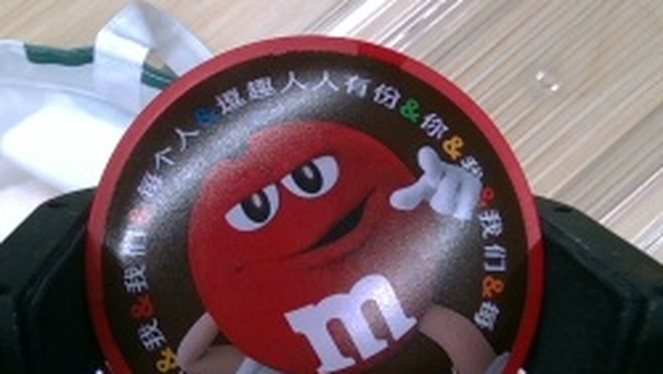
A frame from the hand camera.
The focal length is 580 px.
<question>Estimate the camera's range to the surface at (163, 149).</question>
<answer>About 0.078 meters.</answer>
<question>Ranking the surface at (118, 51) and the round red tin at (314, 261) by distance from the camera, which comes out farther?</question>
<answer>The surface at (118, 51).</answer>
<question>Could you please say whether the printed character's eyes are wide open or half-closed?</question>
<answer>Half-closed</answer>
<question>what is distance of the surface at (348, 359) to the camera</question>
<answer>About 0.078 meters.</answer>
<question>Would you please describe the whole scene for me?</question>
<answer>A round item with a red rim and a cartoon candy character on a dark brown background sits between two dark gripper-like parts. Chinese characters and colourful ampersands curve around the design. Behind it are a pale, wood-like striped surface and a white bag-like item with a bit of green at the upper left.</answer>
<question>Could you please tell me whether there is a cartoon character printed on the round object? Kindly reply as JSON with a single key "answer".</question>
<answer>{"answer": "yes"}</answer>
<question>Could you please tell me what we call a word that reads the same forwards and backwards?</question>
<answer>A palindrome</answer>
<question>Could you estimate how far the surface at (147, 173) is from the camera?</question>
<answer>About 0.078 meters.</answer>
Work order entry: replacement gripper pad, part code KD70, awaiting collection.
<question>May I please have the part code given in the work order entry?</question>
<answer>The part code is KD70.</answer>
